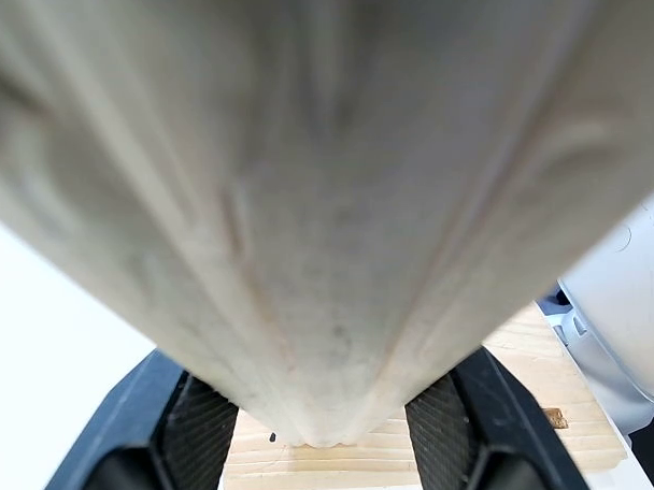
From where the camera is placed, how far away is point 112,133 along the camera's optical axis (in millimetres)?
33

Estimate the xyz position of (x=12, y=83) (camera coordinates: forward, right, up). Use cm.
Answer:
(3.1, -2.9, 1.5)

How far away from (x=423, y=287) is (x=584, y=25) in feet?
0.100

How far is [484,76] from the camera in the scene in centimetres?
3.0

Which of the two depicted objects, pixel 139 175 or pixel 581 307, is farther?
pixel 581 307

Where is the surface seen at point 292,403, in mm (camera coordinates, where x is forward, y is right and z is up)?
(70, -8, -35)

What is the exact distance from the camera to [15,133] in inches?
1.33

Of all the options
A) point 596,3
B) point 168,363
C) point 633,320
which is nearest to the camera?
point 596,3

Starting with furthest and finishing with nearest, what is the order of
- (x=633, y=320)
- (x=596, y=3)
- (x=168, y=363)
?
(x=633, y=320) → (x=168, y=363) → (x=596, y=3)

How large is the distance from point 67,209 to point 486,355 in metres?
0.072

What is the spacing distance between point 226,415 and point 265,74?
0.071 meters

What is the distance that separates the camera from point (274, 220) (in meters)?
0.038

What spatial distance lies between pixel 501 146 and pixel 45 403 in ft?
0.816

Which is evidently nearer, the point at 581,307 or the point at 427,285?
the point at 427,285

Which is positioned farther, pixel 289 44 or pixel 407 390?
pixel 407 390

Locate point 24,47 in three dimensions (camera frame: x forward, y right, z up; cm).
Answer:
(2.9, -2.6, 1.7)

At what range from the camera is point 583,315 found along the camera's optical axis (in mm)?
241

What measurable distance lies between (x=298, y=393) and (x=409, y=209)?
0.048 m

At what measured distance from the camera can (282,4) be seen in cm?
2.6

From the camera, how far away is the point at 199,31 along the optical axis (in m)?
0.027

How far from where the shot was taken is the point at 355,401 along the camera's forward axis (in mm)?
69

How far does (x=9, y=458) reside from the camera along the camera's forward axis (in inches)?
6.12

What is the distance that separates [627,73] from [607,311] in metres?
0.263
